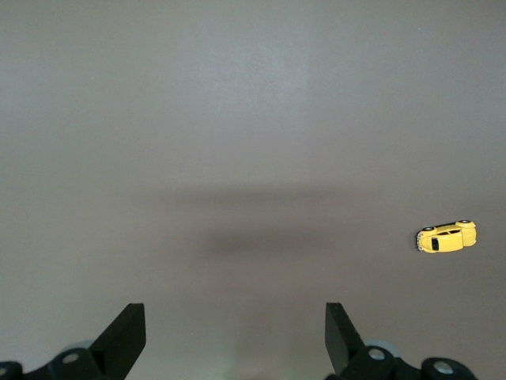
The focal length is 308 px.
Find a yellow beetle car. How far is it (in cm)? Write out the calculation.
Pixel: (448, 236)
Opposite edges: (416, 244), (476, 232)
Apparent size = sqrt((476 - 416)^2 + (244 - 232)^2) = 61 px
True size ≈ 11.0 cm
Depth = focal length * true size / apparent size = 308 * 11.0 / 61 = 55.5 cm
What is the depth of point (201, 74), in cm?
53.0
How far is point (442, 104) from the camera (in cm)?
53.5
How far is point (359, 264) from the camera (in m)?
0.602
